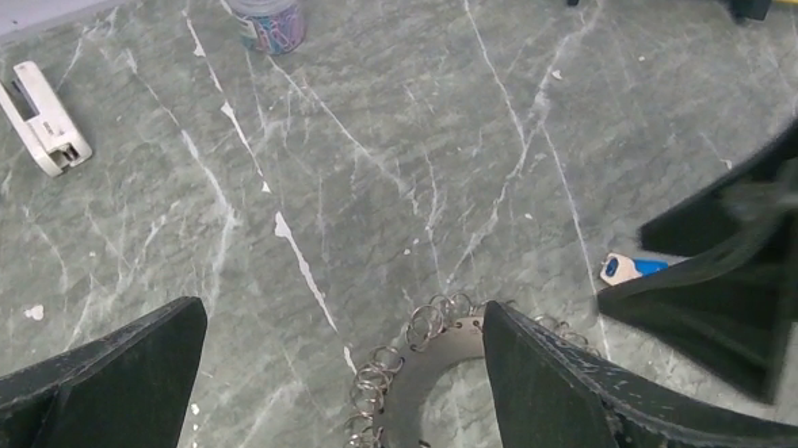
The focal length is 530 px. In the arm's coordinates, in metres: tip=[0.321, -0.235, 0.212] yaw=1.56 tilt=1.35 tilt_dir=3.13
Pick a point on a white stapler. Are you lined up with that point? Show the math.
White stapler: at (49, 134)
Going straight down, the gripper lands at: (368, 429)
Gap right in the image ≈ -0.239 m
Gap up in the image ≈ 0.202 m
Image right, in the arm's axes = (cos(yaw), sin(yaw)) = (cos(1.56), sin(1.56)) = (0.011, 1.000)
Image up, in the arm's axes = (-sin(yaw), cos(yaw)) = (-1.000, 0.011)
Move = gap right × image right + gap up × image up = -0.239 × (0.011, 1.000) + 0.202 × (-1.000, 0.011) = (-0.205, -0.237) m
Target = tip + move = (0.321, -0.235) + (-0.205, -0.237) = (0.116, -0.472) m
Length of the move = √((-0.205)² + (-0.237)²) = 0.313 m
Lined up (within 0.02 m)? 0.313 ≥ 0.02, so no
